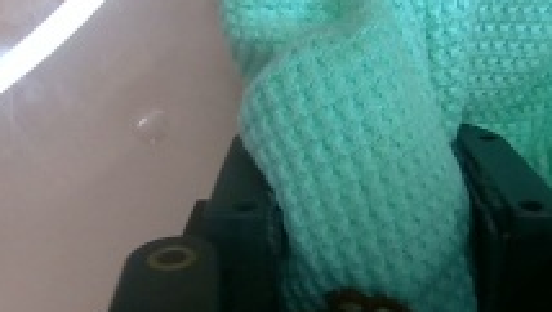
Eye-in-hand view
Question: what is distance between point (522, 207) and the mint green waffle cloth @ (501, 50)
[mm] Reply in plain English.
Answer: The vector from point (522, 207) to the mint green waffle cloth @ (501, 50) has a length of 43mm.

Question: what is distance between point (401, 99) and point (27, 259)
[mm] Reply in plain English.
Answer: The vector from point (401, 99) to point (27, 259) has a length of 95mm.

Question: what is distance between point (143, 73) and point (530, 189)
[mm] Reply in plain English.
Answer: The vector from point (143, 73) to point (530, 189) has a length of 89mm.

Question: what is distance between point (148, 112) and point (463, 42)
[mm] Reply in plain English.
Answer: The vector from point (148, 112) to point (463, 42) has a length of 71mm.

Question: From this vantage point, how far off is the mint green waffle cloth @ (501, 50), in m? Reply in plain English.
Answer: The distance between the lens and the mint green waffle cloth @ (501, 50) is 0.108m.

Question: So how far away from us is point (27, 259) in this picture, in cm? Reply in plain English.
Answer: Relative to the camera, point (27, 259) sits at a depth of 13.2cm.

